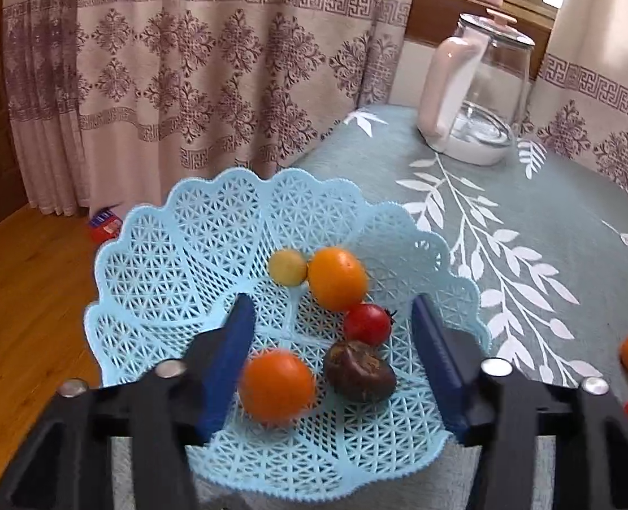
Which is nearer to us in this shot, the basket @ (x=176, y=262) or point (x=619, y=120)?

basket @ (x=176, y=262)

Which is nearer to us in this shot, point (x=132, y=194) or point (x=537, y=65)?

point (x=537, y=65)

Which is nearer to us in this shot, point (x=493, y=471) or point (x=356, y=79)?

point (x=493, y=471)

Which is nearer to us in this shot, point (x=207, y=467) or point (x=263, y=11)?

point (x=207, y=467)

